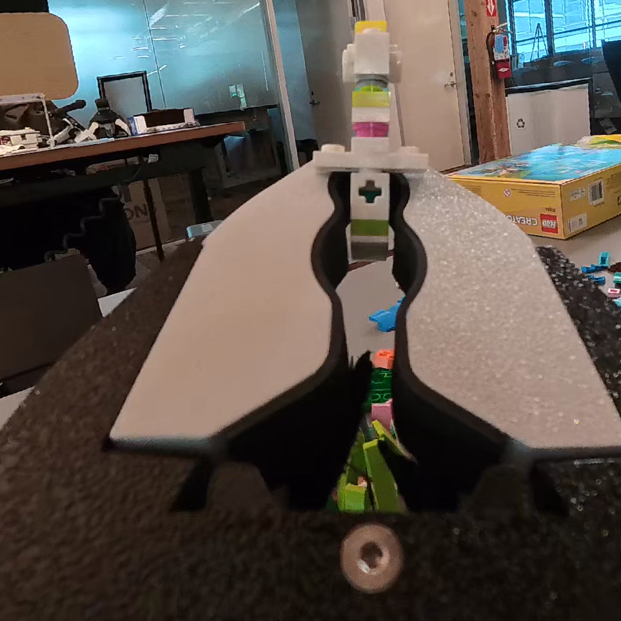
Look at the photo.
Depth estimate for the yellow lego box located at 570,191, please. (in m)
0.503
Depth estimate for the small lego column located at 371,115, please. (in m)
0.106
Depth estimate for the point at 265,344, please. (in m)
0.080
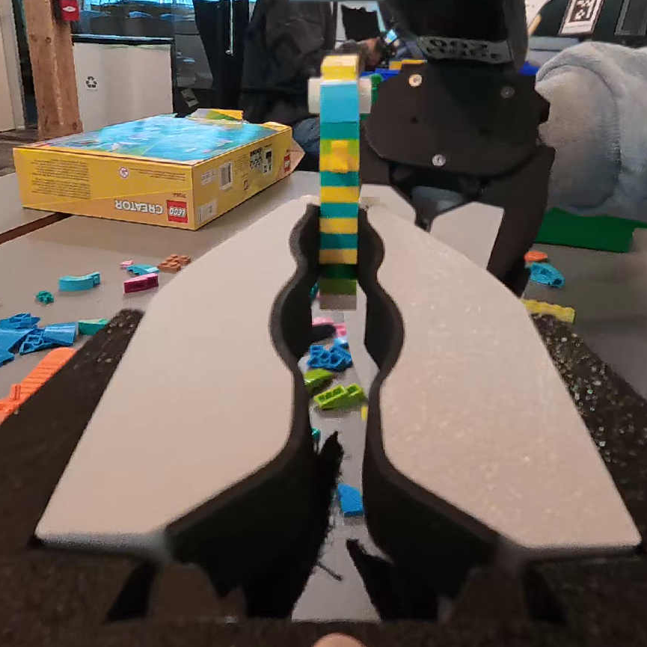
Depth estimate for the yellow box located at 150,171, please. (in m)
0.531
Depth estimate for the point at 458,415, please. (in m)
0.079
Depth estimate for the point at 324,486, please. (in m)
0.256
